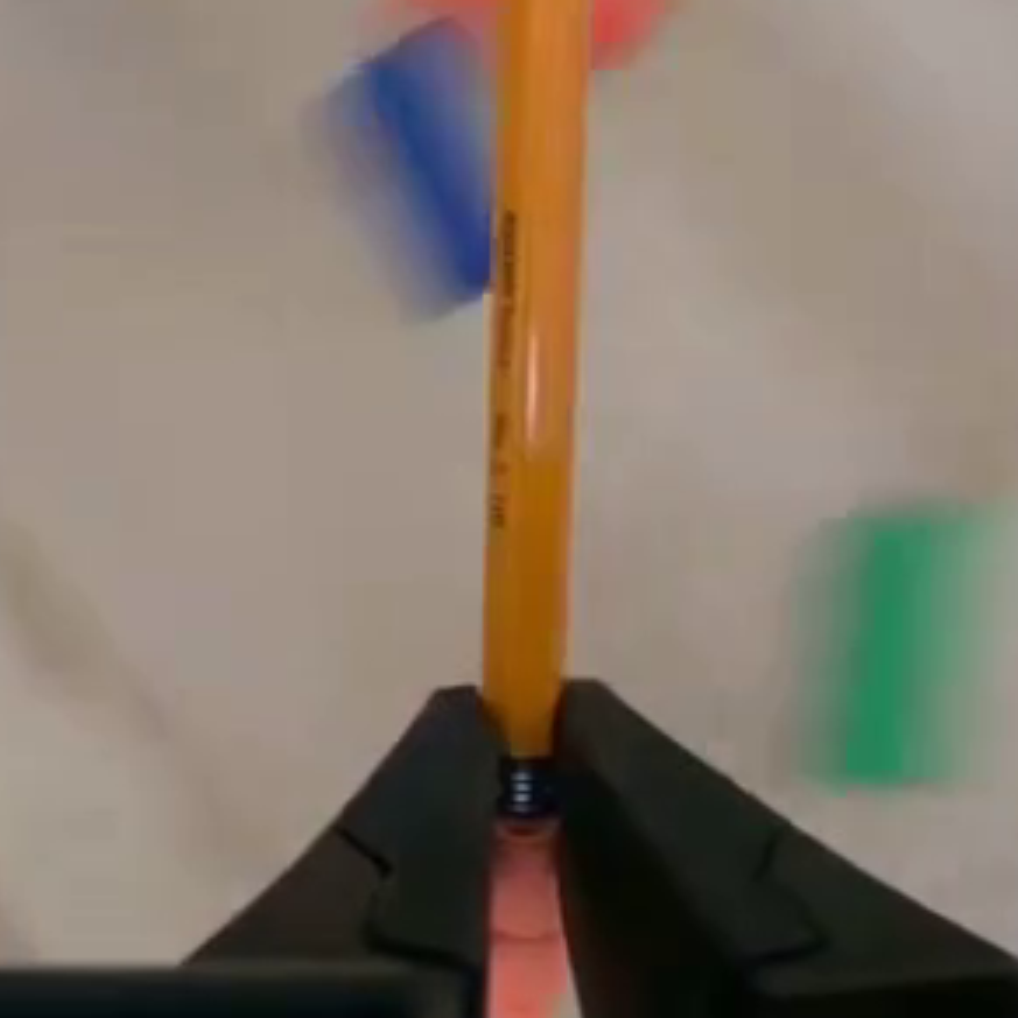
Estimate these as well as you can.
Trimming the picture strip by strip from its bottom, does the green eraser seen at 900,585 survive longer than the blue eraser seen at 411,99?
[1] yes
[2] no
[2]

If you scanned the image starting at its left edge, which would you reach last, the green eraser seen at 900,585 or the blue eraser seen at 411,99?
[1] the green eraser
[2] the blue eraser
[1]

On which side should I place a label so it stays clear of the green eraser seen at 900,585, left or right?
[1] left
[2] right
[1]

